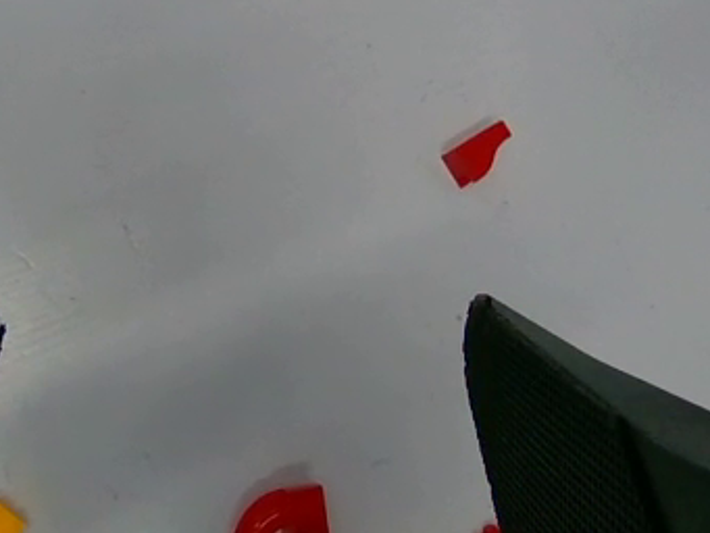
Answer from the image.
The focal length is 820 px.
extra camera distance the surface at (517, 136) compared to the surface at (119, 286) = 79 mm.
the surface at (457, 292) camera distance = 405 mm.
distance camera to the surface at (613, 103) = 451 mm.
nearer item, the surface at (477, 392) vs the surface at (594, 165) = The surface at (477, 392).
